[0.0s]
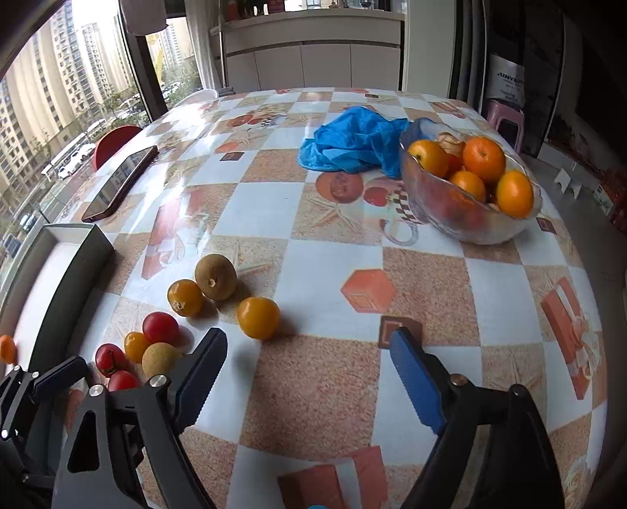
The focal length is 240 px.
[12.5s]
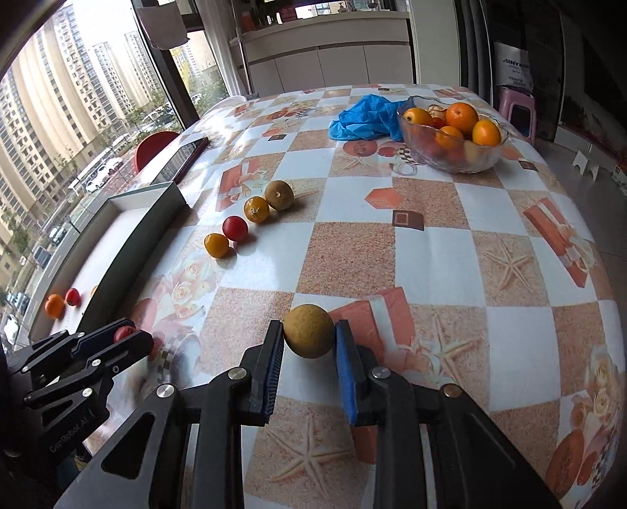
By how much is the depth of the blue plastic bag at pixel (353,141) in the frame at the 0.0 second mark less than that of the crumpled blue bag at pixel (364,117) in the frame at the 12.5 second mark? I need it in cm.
5.9 centimetres
